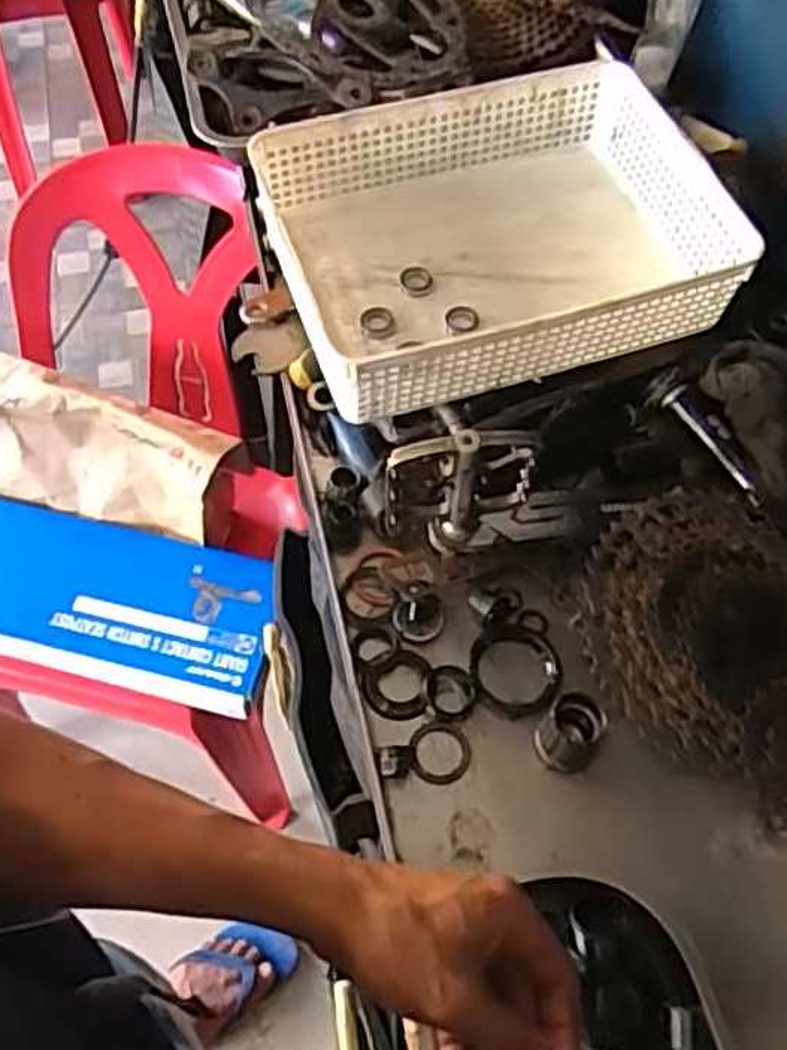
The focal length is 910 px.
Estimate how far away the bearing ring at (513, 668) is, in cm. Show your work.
Endpoints: (515, 625), (515, 720)
Real span ≈ 6.3 cm
Span in pixels = 720 − 625 = 95 px
Distance from the camera = focal length × real span / span in pixels = 910 × 6.3 / 95 = 60.3 cm
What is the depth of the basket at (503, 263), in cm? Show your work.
Endpoints: (289, 295), (717, 175)
Real span ≈ 35.2 cm
Span in pixels = √((717 − 289)² + (295 − 175)²) = 445 px
Distance from the camera = focal length × real span / span in pixels = 910 × 35.2 / 445 = 72.0 cm
